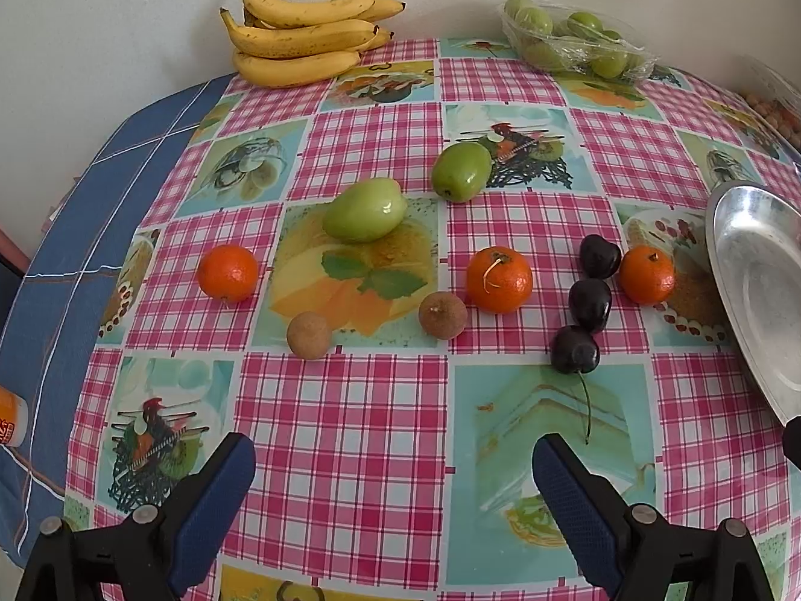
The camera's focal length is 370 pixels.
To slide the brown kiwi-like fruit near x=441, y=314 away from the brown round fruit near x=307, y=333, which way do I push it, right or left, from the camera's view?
right
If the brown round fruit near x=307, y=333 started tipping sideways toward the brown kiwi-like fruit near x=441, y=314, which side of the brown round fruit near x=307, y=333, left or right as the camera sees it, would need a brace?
right
